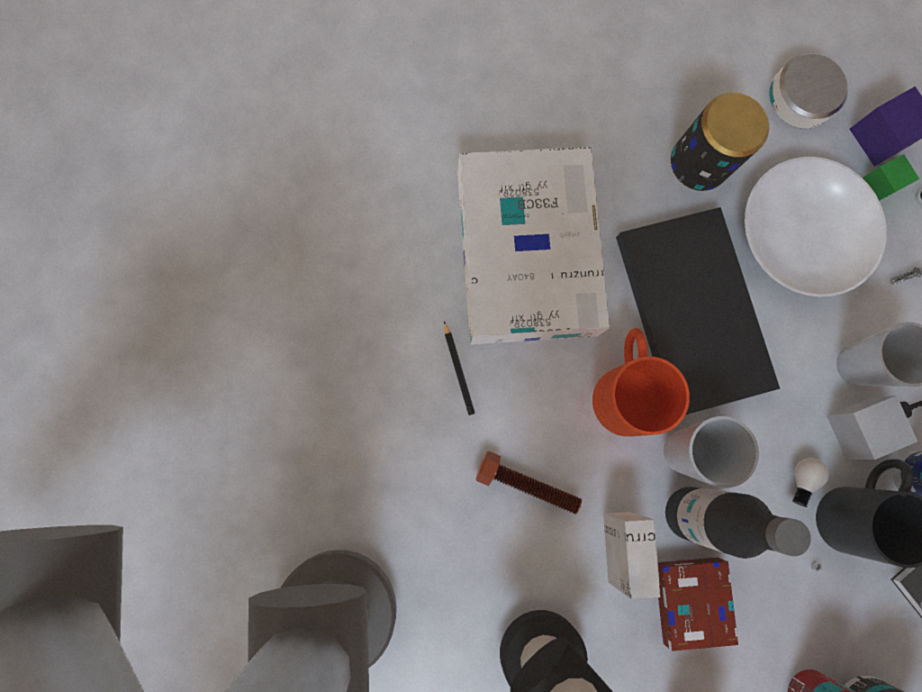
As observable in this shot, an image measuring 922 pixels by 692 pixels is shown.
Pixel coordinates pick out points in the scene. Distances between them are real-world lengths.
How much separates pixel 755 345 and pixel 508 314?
294mm

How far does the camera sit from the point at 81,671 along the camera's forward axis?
0.33m

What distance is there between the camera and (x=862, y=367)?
0.79 metres

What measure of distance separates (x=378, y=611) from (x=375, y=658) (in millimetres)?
47

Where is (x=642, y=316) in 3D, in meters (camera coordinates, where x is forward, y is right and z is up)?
(0.840, 0.212, 0.034)

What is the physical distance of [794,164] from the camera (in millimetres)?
856

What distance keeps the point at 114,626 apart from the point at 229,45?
2.298 feet

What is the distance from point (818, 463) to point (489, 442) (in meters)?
0.37

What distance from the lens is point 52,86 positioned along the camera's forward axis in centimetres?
85.6

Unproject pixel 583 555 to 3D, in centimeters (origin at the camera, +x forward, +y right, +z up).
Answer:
(80.5, 13.7, -23.5)

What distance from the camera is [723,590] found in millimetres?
777

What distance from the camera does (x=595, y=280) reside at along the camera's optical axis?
79.0 centimetres

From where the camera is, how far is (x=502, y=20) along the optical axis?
895 millimetres

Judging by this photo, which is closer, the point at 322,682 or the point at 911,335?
the point at 322,682

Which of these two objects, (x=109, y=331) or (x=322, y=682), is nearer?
(x=322, y=682)

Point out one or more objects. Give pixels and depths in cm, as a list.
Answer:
- bolt [525, 484]: 79.2 cm
- cup [896, 355]: 81.5 cm

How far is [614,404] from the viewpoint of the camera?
0.74m

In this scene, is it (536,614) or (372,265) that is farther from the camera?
(372,265)
